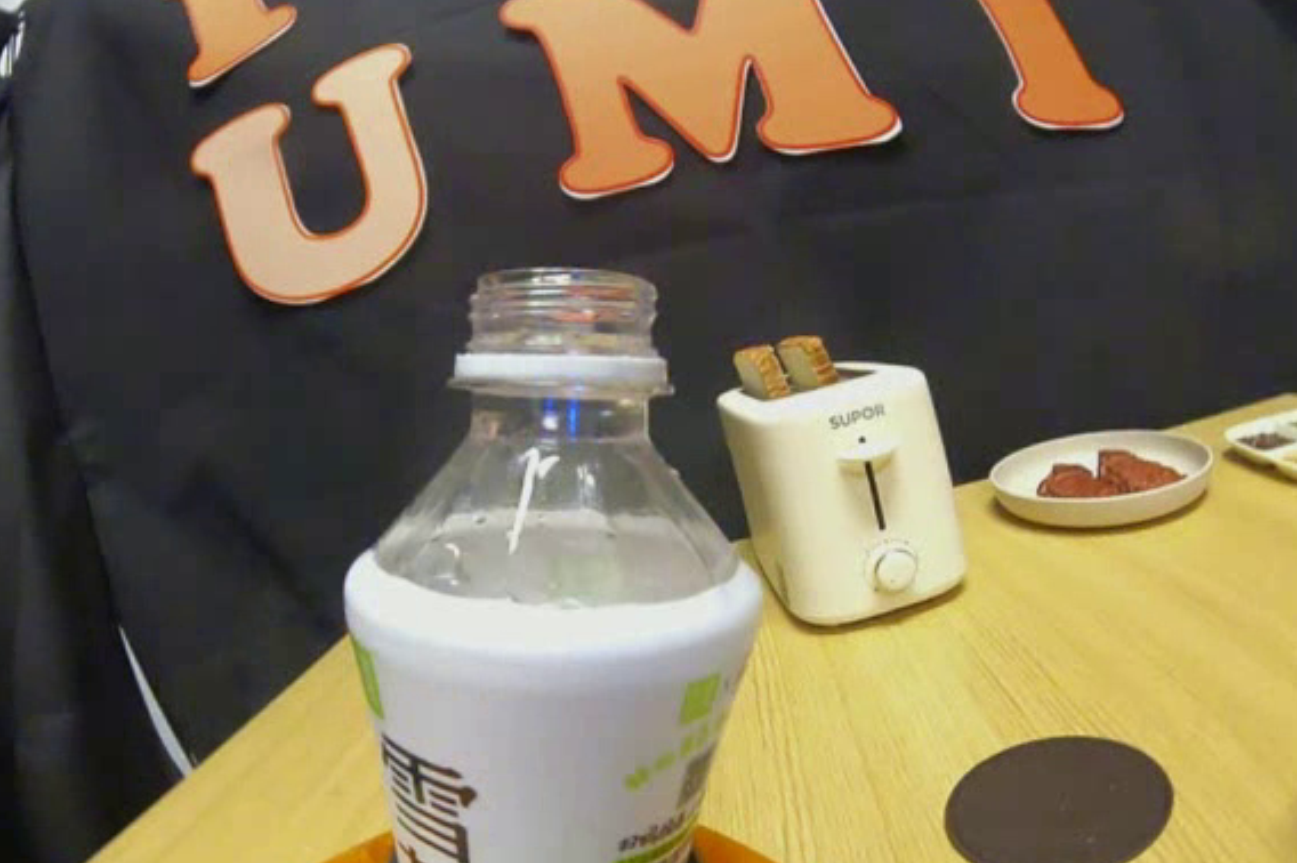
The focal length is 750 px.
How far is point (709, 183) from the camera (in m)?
0.600
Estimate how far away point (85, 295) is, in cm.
74.9
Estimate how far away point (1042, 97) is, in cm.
50.3
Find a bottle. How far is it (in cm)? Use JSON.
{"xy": [549, 775], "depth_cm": 8.5}
